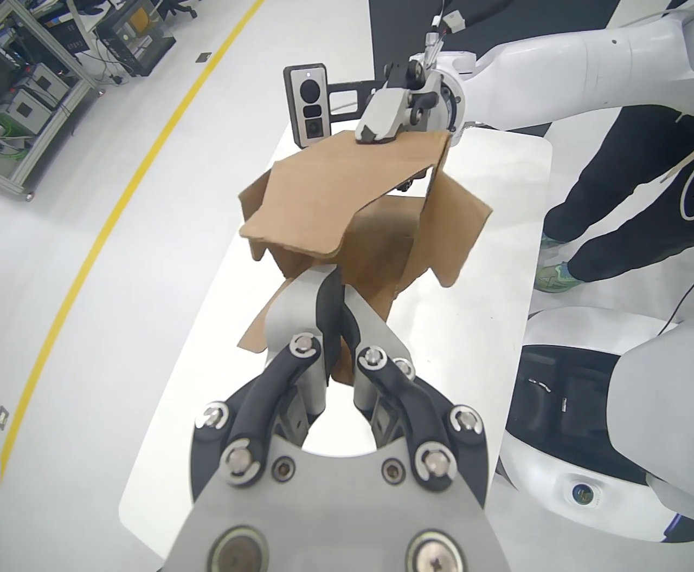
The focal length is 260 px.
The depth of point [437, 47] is 222 millimetres.
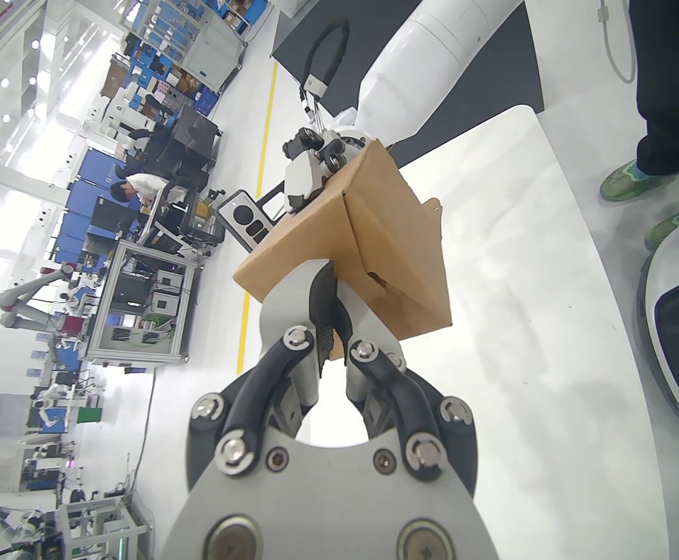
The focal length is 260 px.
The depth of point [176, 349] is 2698 millimetres.
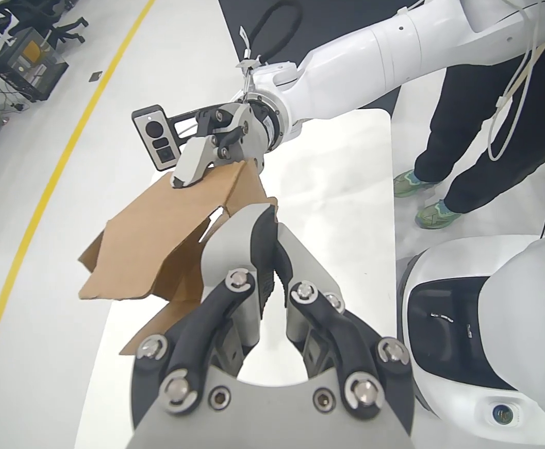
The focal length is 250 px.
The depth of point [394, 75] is 308 millimetres.
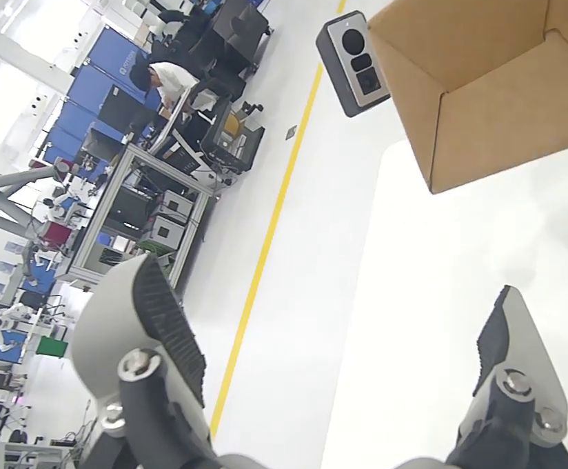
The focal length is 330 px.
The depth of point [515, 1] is 113 millimetres.
